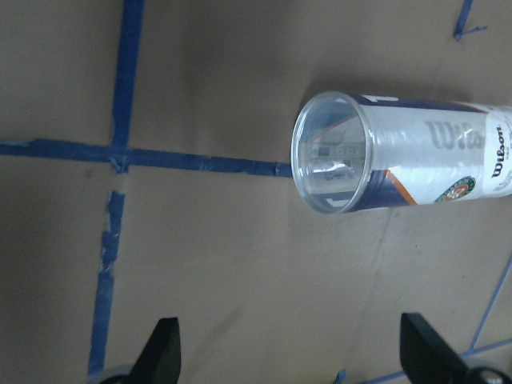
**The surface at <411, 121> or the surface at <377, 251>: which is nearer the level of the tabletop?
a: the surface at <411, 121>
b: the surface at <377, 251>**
b

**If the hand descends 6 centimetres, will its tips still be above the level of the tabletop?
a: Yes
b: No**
a

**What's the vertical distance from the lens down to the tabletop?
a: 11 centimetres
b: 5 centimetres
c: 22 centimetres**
c

